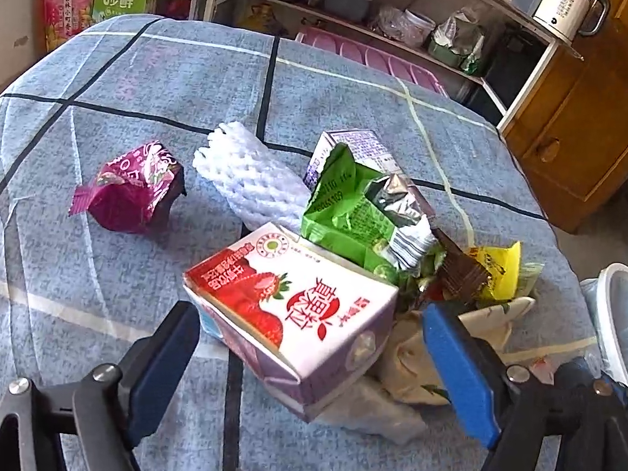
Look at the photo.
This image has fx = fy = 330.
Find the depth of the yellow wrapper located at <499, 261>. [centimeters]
19.0 centimeters
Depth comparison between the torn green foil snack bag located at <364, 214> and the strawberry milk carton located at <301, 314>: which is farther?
the torn green foil snack bag
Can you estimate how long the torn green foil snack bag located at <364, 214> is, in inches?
2.4 inches
